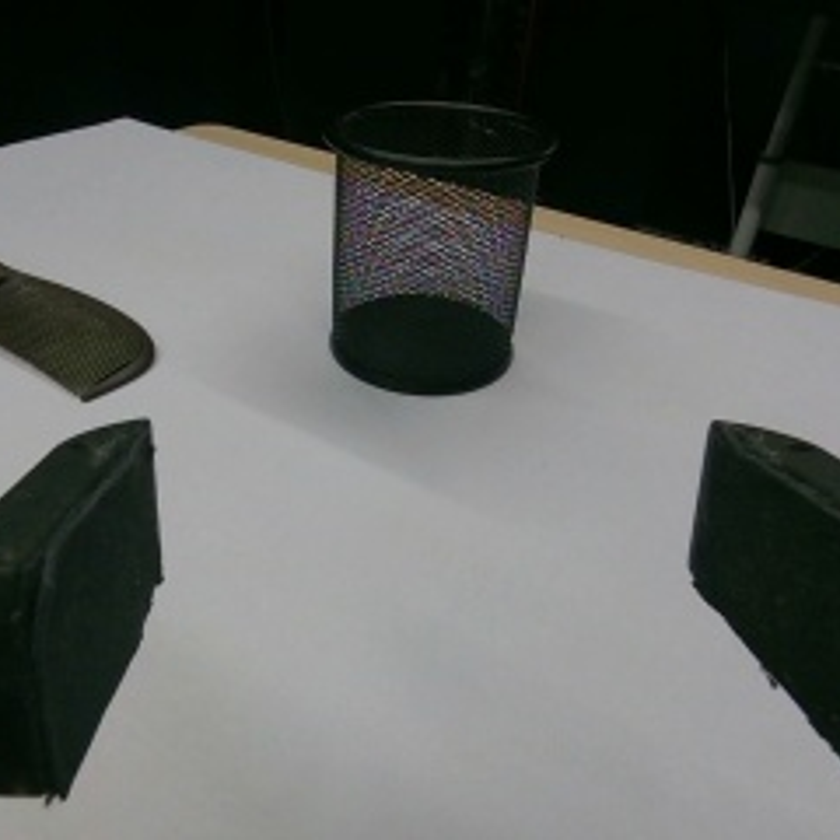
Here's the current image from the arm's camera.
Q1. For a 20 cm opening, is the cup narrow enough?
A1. Yes

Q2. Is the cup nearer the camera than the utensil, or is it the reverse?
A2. The cup

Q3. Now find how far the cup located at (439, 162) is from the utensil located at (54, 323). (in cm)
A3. Around 19.0 cm

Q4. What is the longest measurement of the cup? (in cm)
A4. Around 12.6 cm

